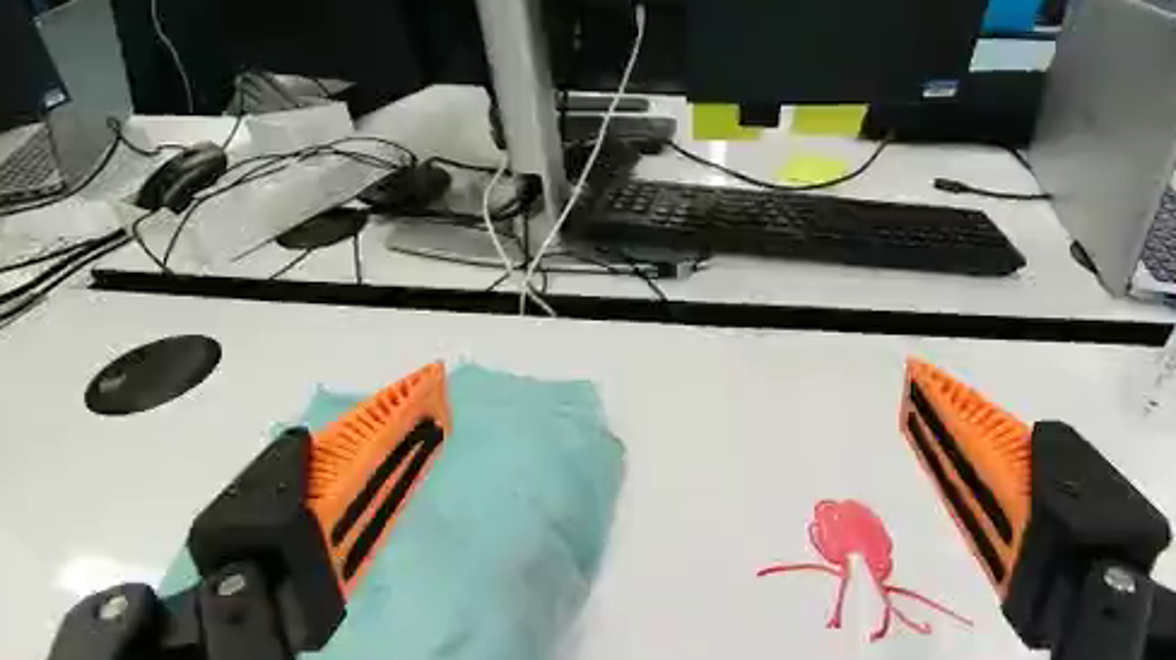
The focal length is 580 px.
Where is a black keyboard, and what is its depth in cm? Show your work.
Location: (690, 217)
Endpoints: (587, 209), (1010, 244)
Span in pixels = √((1010 − 587)² + (244 − 209)²) = 424 px
Real span ≈ 41.4 cm
Distance = focal length × real span / span in pixels = 580 × 41.4 / 424 = 56.6 cm
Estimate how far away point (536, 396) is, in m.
0.413
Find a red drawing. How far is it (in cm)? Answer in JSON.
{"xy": [847, 528], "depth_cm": 33.5}
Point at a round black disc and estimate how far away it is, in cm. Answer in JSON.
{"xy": [150, 374], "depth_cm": 44.1}
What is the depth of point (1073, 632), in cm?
9.6
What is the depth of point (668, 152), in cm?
79.7
